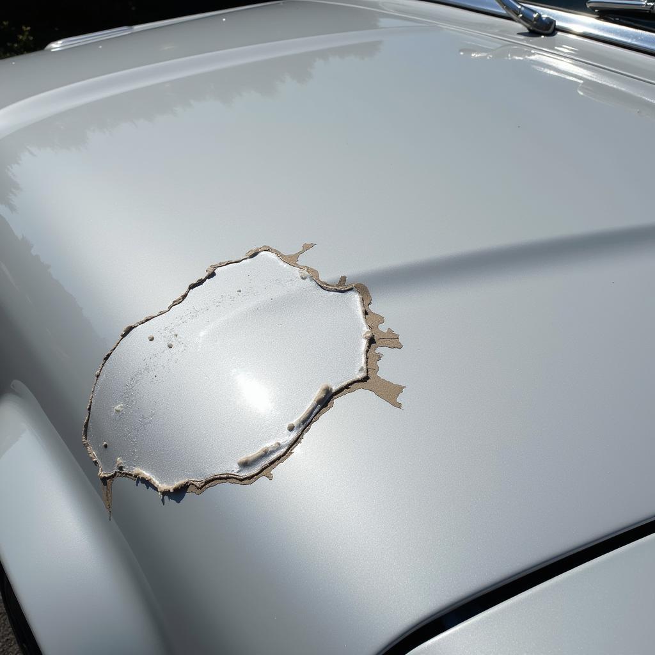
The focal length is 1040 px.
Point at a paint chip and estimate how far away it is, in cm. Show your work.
Position in the image: (235, 375)
Endpoints: (91, 454), (369, 299)
Span in the image = √((369 − 91)² + (454 − 299)²) = 318 px
True span ≈ 38.0 cm
Distance = focal length × true span ÷ span in the image = 1040 × 38.0 ÷ 318 = 124.3 cm
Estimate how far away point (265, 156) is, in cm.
155.2
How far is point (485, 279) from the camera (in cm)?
131.5
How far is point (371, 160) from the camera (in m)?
1.543
